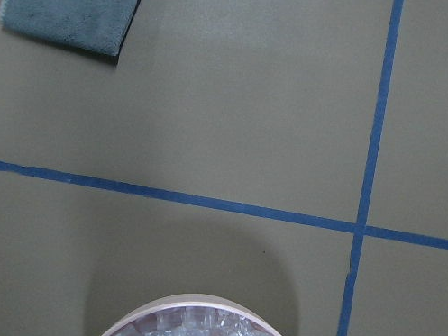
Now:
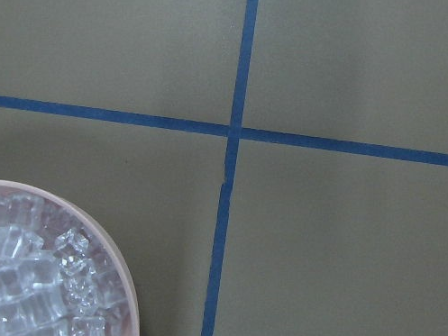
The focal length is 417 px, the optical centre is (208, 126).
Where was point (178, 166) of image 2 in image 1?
[310, 257]
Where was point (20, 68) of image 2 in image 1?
[168, 162]
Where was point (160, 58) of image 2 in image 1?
[296, 159]
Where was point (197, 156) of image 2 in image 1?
[327, 249]
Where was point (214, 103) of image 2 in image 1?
[343, 202]
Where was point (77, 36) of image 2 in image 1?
[221, 135]
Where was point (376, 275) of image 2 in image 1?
out of view
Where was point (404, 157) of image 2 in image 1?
out of view
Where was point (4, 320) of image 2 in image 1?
out of view
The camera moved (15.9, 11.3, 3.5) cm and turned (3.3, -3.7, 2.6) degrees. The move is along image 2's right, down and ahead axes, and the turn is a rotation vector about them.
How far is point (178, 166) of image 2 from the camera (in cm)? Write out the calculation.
Same point in image 1: (310, 257)
Lens distortion: small
Without the rotation = (310, 257) rotated by (-3.3, 3.7, -2.6) degrees = (348, 281)
Disparity in x = 348 − 178 = 170 px
Pixels from centre = 348 − 208 = 140 px
Depth = (focal length × move right − pixels from centre × move ahead) / disparity = (417 × 15.9 − 140 × 3.5) / 170 = (6630.3 − 490) / 170 = 6140.3 / 170 = 36.1 cm
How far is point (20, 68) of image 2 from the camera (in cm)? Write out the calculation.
Same point in image 1: (168, 162)
Lens distortion: small
Without the rotation = (168, 162) rotated by (-3.3, 3.7, -2.6) degrees = (197, 187)
Disparity in x = 197 − 20 = 177 px
Pixels from centre = 197 − 208 = -11 px
Depth = (focal length × move right − pixels from centre × move ahead) / disparity = (417 × 15.9 − (-11) × 3.5) / 177 = (6630.3 − (-38.5)) / 177 = 6668.8 / 177 = 37.7 cm
